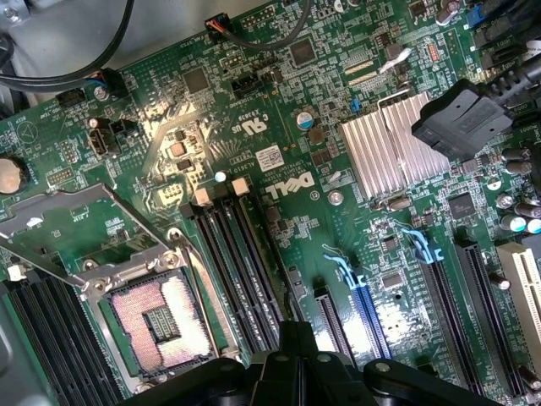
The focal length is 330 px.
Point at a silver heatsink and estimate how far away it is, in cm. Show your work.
Pixel: (389, 152)
Endpoints: (381, 108), (409, 184)
Span in pixels = sqrt((409 - 381)**2 + (184 - 108)**2) = 81 px
Actual span ~ 4.1 cm
Depth = focal length * actual span / span in pixels = 330 * 4.1 / 81 = 16.7 cm
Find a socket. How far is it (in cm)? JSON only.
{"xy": [156, 325], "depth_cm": 19.9}
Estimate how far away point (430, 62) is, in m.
0.170
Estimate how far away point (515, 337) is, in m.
0.186
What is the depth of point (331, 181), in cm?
18.2
